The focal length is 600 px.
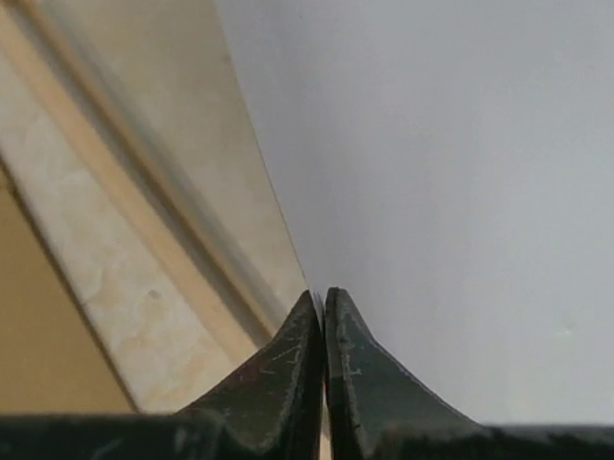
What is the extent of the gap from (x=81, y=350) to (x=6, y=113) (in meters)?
0.120

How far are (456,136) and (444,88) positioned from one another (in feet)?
0.061

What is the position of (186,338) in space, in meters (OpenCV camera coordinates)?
(-0.057, 0.052, 0.288)

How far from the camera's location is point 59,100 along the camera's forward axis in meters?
0.245

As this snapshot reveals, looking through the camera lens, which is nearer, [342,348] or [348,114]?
[342,348]

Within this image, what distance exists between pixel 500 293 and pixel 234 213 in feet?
0.384

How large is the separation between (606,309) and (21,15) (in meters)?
0.263

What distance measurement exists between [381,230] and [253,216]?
56mm

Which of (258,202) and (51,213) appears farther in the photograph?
(51,213)

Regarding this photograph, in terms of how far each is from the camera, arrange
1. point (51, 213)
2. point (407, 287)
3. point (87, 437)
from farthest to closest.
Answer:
point (51, 213)
point (407, 287)
point (87, 437)

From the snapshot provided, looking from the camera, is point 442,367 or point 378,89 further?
point 442,367

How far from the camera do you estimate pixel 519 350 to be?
0.807ft

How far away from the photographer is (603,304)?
231mm

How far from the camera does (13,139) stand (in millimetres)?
274

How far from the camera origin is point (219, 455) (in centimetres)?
3.6

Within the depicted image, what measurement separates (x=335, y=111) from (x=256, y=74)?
0.036 m

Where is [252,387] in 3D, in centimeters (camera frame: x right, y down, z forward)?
(-0.8, 2.3, 8.7)

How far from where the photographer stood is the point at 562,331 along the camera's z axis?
239mm

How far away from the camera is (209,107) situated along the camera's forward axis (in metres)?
0.246

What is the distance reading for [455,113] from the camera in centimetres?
21.8

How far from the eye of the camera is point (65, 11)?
0.811 ft

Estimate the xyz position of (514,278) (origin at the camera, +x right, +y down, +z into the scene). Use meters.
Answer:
(0.084, 0.019, 0.236)

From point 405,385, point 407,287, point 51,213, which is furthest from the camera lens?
point 51,213
